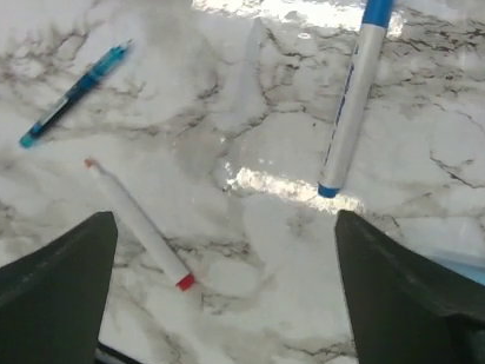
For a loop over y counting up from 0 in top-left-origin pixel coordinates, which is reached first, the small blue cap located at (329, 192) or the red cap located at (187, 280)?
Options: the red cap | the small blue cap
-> the small blue cap
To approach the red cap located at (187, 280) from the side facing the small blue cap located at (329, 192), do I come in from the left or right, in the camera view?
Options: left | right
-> right
